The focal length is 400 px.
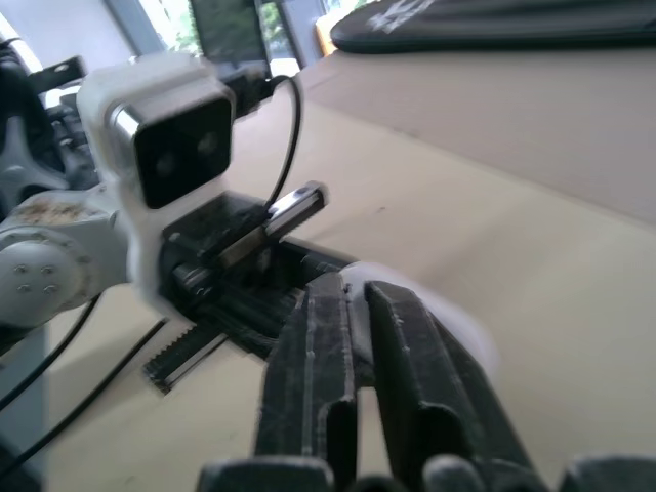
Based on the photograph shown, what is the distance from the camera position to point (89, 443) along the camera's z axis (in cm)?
25.4

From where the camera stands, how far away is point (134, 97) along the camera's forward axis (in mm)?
125

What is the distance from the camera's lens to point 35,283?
0.683 feet

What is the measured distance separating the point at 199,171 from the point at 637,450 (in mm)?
209

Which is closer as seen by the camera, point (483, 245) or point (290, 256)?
point (290, 256)

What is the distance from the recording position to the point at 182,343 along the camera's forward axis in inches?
5.94

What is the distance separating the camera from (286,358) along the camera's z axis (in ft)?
0.216

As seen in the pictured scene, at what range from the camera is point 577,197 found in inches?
10.94

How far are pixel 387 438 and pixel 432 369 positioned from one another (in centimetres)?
1.7

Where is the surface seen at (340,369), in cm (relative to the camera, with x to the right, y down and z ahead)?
(0.2, 1.8, 6.1)

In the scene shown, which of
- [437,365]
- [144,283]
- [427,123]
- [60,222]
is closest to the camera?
[437,365]

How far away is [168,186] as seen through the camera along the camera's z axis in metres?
0.143

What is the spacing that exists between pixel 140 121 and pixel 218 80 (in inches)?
1.20

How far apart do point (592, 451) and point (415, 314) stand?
153 mm

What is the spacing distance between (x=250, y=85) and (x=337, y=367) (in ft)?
0.422

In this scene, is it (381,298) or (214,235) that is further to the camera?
(214,235)

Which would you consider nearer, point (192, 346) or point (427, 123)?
point (192, 346)

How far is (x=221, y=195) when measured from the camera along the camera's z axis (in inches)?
6.77

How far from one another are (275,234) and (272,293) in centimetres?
2.4

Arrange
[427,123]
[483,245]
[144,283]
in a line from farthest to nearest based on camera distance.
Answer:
1. [427,123]
2. [483,245]
3. [144,283]

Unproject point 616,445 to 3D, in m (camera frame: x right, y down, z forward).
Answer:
(0.121, 0.083, 0.170)

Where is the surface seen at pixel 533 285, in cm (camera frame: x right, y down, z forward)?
(12.1, 2.1, 23.9)

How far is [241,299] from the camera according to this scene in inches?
5.84
